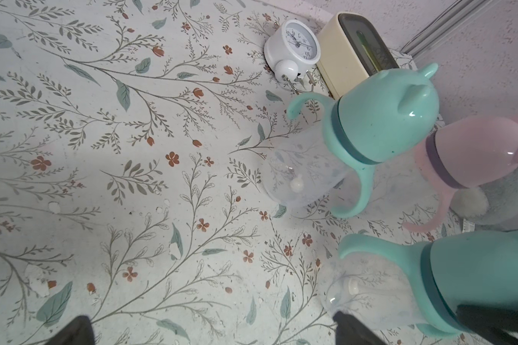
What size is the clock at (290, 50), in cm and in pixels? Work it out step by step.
True size: about 7.4 cm
Edges: (274, 33), (308, 70)
Apparent size = sqrt((308 - 274)^2 + (70 - 33)^2) = 50 px
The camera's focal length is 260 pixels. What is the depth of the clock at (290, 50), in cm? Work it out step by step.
Distance from the camera = focal length * true size / apparent size = 260 * 7.4 / 50 = 38.5 cm
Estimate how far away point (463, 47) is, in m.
0.624
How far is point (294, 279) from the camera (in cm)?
29.3
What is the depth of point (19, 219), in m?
0.211
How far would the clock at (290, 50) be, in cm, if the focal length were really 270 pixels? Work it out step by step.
Distance from the camera = focal length * true size / apparent size = 270 * 7.4 / 50 = 40.0 cm
